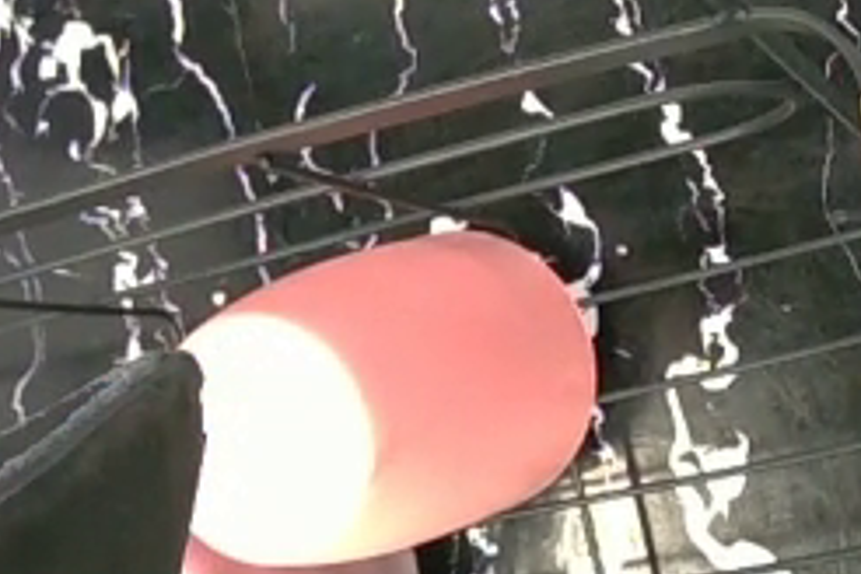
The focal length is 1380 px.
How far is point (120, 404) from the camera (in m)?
0.131
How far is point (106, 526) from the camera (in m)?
0.122
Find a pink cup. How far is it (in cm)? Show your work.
Location: (400, 390)
Endpoints: (347, 255), (418, 541)
Span in pixels = √((418 - 347)² + (541 - 255)²) = 295 px
Actual span ≈ 6.6 cm
Distance from the camera = focal length · actual span / span in pixels = 1380 · 6.6 / 295 = 30.9 cm
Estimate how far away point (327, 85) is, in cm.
42.6
